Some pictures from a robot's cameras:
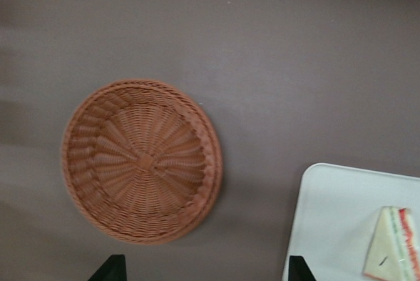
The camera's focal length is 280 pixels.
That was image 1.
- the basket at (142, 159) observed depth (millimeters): 524
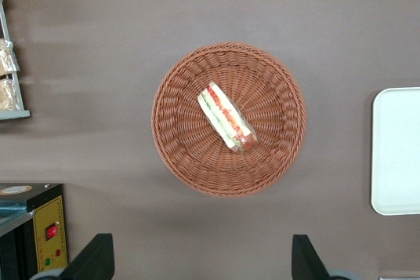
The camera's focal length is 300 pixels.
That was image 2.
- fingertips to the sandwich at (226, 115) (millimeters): 382
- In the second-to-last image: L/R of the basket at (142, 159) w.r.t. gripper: left
